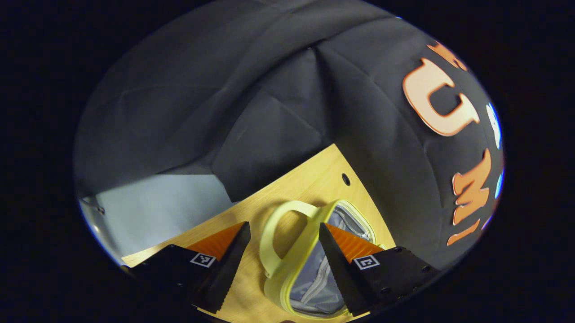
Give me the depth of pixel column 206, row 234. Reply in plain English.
Somewhere near 147 mm.

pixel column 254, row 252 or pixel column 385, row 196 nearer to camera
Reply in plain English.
Should be pixel column 254, row 252.

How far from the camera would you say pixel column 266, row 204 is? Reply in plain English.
239 mm from the camera.

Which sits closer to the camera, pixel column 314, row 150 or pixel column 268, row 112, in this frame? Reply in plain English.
That would be pixel column 268, row 112.

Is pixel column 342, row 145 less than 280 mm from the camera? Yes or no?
No

